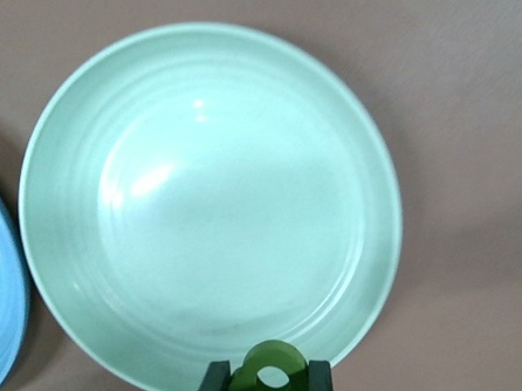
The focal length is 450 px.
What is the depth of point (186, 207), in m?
0.25
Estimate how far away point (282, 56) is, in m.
0.21
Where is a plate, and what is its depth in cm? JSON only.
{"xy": [208, 207], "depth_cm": 25.2}
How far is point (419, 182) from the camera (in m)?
0.24
